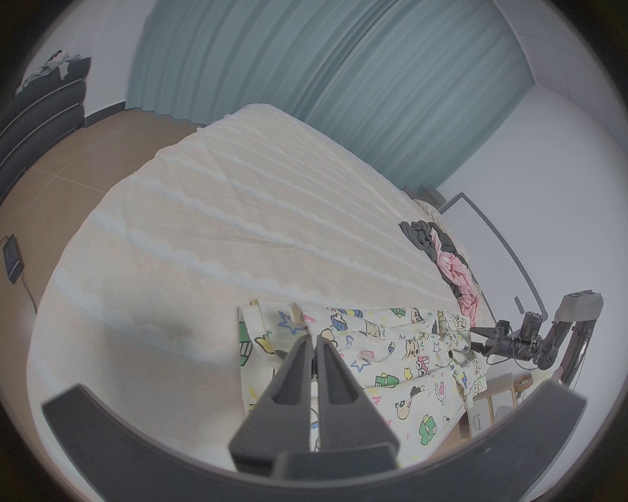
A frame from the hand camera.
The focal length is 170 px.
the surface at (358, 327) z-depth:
15.9 centimetres
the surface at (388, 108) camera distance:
108.1 centimetres
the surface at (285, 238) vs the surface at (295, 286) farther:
The surface at (285, 238)
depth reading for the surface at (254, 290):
16.3 centimetres
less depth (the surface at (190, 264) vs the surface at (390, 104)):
The surface at (190, 264)
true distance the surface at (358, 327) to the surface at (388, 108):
167.7 centimetres
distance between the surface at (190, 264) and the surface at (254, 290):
6.8 centimetres
